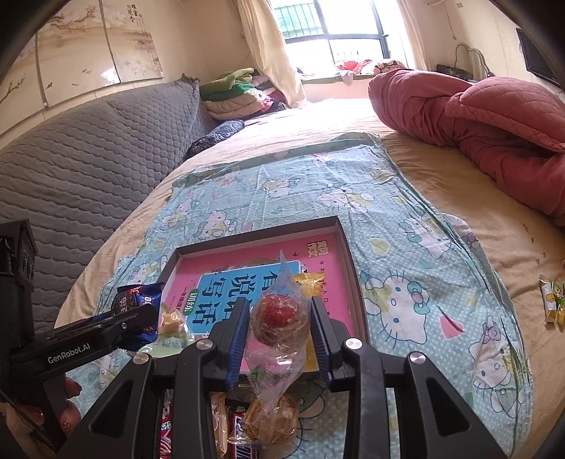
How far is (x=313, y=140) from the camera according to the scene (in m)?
0.71

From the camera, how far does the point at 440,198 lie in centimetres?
33.1

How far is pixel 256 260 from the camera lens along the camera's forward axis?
0.34 metres

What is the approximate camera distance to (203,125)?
4.599 feet

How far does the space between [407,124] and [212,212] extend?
643 mm

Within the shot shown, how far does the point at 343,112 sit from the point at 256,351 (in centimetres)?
124.6

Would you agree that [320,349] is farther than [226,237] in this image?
No

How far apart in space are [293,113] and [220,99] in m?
0.73

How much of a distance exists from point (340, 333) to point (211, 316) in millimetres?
232

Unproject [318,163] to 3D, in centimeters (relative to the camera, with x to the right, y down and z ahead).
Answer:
(10.5, -23.0, 55.7)

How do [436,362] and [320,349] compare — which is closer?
[320,349]

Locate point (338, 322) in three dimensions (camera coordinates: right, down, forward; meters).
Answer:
(0.027, 0.035, 0.093)

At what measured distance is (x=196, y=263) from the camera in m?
0.38

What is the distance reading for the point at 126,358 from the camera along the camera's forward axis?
0.23 meters

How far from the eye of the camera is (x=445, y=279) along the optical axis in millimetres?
221

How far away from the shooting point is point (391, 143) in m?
0.57

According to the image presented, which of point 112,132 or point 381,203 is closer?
point 381,203
